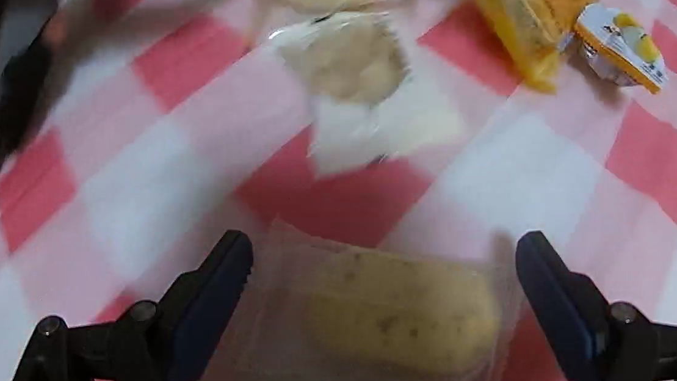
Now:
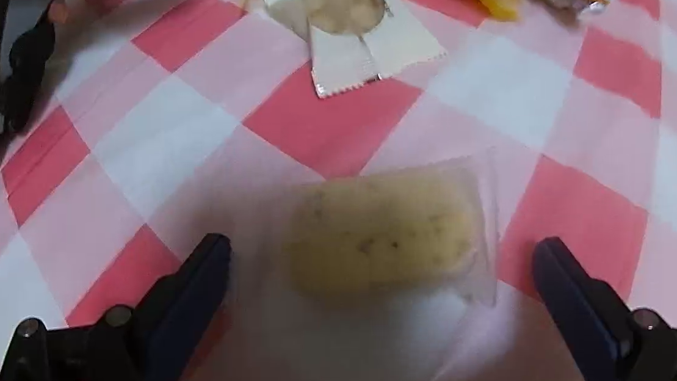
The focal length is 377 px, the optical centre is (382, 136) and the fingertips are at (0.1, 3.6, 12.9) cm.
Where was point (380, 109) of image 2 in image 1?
[386, 196]
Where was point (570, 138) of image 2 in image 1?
[584, 251]
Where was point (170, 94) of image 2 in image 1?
[164, 139]
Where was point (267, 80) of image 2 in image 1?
[264, 143]
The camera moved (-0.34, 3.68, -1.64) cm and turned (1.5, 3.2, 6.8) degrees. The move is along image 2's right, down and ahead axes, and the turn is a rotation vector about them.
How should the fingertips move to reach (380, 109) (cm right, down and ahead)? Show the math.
Same point in image 1: (386, 196)
Lens distortion: small
With the camera's turn undone = (386, 196) rotated by (-1.5, -3.2, -6.8) degrees = (373, 207)
Disparity in y = 207 - 109 = 98 px
Pixels from centre = 207 - 136 = 71 px
Depth = (focal length * move down - pixels from centre * move ahead) / disparity = (377 * 3.68 - 71 * (-1.64)) / 98 = (1387.36 - (-116.44)) / 98 = 1503.8 / 98 = 15.3 cm
Right of the camera = (x - centre x) * depth / focal length = (380 - 382) * 15.3 / 377 = -0.1 cm
Down from the camera = (y - centre y) * depth / focal length = (109 - 136) * 15.3 / 377 = -1.1 cm
Offset = (right, down, depth) - fingertips = (-0.1, -1.1, 15.3) - (0.1, 3.6, 12.9) = (-0.2, -4.7, 2.4) cm
Between the fingers? no
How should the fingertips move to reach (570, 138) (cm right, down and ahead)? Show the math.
Same point in image 1: (584, 251)
Lens distortion: too large to triangulate
Estimated depth ~ 14.2 cm
Right of the camera ~ 7.8 cm
Down from the camera ~ 0.1 cm
Offset = (right, down, depth) - fingertips = (7.8, 0.1, 14.2) - (0.1, 3.6, 12.9) = (7.7, -3.5, 1.3) cm
Between the fingers? no
